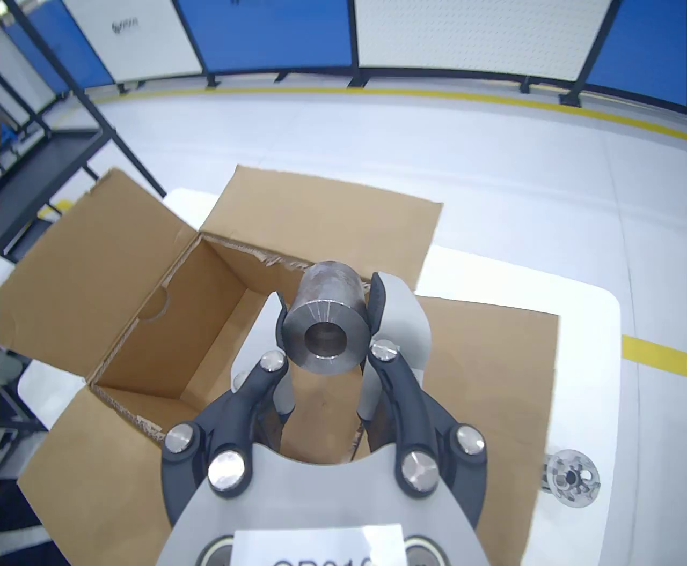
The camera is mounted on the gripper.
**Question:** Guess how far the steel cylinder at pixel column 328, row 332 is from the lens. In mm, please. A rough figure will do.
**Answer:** 110

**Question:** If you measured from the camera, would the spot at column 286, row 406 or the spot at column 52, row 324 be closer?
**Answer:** spot at column 286, row 406

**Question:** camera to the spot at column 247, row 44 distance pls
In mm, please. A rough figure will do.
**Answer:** 2016

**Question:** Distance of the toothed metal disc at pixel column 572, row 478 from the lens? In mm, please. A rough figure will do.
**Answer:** 251

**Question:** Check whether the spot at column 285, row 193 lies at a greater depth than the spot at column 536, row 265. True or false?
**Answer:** false

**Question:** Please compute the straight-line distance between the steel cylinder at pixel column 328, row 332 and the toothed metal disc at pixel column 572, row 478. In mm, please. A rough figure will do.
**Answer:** 346

